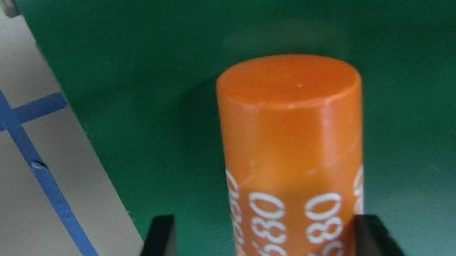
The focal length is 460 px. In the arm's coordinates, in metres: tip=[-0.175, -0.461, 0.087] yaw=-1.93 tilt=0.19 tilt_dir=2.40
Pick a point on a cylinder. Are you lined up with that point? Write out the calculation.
Cylinder: at (293, 160)
Where the gripper would land: (262, 237)
Gap right in the picture ≈ 0.010 m
Gap up in the picture ≈ 0.039 m
Picture right, in the arm's axes = (cos(yaw), sin(yaw)) = (cos(-1.93), sin(-1.93)) = (-0.352, -0.936)
Picture up, in the arm's axes = (-sin(yaw), cos(yaw)) = (0.936, -0.352)
Move = gap right × picture right + gap up × picture up = 0.010 × (-0.352, -0.936) + 0.039 × (0.936, -0.352) = (0.033, -0.023) m
New position = tip + move = (-0.175, -0.461) + (0.033, -0.023) = (-0.142, -0.484) m
Length of the move = √(0.033² + (-0.023)²) = 0.040 m
Lined up (within 0.02 m)? 0.040 ≥ 0.02, so no
